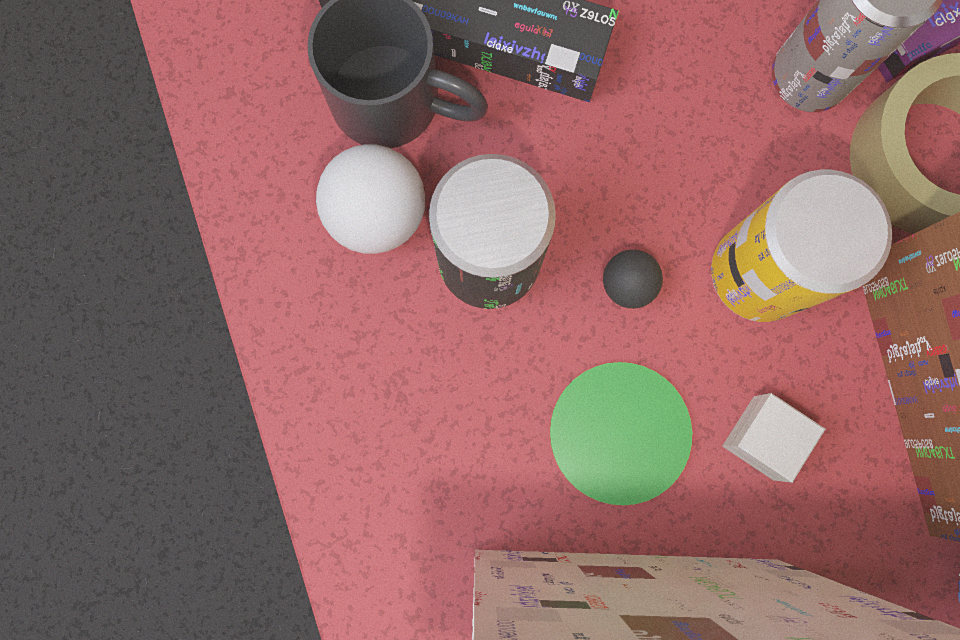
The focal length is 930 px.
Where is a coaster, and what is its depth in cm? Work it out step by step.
Position in the image: (621, 433)
Endpoints: (621, 362), (621, 504)
Apparent size = 504 - 362 = 142 px
Actual size ≈ 8.8 cm
Distance = focal length × actual size / apparent size = 930 × 8.8 / 142 = 57.6 cm
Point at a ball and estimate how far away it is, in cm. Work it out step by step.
Position in the image: (632, 279)
Endpoints: (603, 279), (662, 279)
Apparent size = 662 - 603 = 59 px
Actual size ≈ 3.6 cm
Distance = focal length × actual size / apparent size = 930 × 3.6 / 59 = 56.7 cm
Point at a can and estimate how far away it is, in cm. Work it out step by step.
Position in the image: (803, 247)
Endpoints: (777, 192), (822, 302)
Apparent size = √((822 - 777)² + (302 - 192)²) = 119 px
Actual size ≈ 6.3 cm
Distance = focal length × actual size / apparent size = 930 × 6.3 / 119 = 49.2 cm
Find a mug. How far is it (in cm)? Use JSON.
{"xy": [381, 67], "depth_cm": 61.6}
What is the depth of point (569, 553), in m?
0.57
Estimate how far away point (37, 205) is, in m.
1.31
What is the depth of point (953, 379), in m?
0.51
